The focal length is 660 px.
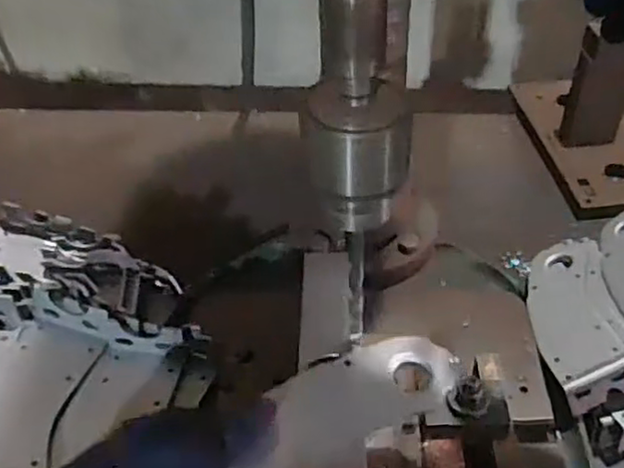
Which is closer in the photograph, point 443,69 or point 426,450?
point 426,450

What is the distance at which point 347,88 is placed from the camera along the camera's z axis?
296 millimetres

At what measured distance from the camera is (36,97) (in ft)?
4.759

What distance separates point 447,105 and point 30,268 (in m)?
0.965

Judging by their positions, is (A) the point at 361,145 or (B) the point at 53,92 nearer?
(A) the point at 361,145

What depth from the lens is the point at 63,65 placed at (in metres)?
1.409

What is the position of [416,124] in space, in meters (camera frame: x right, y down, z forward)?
(0.150, -0.154, 0.925)

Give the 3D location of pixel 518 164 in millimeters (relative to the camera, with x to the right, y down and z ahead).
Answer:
(273, -91, 848)

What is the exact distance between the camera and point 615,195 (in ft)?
2.526

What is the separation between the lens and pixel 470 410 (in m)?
0.456

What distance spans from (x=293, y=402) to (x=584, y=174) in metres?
0.571

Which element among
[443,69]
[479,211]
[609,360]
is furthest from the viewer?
[443,69]

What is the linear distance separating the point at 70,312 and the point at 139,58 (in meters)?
0.926

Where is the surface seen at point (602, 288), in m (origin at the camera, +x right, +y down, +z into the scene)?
(0.266, 0.050, 0.577)

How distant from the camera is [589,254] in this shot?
24.41 inches

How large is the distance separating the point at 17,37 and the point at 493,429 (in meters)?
1.264

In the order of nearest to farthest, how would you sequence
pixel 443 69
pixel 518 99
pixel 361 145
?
pixel 361 145
pixel 518 99
pixel 443 69

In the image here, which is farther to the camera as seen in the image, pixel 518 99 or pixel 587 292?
pixel 518 99

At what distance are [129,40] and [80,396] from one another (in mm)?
975

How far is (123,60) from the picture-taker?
1368mm

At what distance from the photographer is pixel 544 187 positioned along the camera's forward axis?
2.659 feet

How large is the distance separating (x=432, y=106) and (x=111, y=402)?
1041 millimetres

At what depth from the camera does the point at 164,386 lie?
534mm
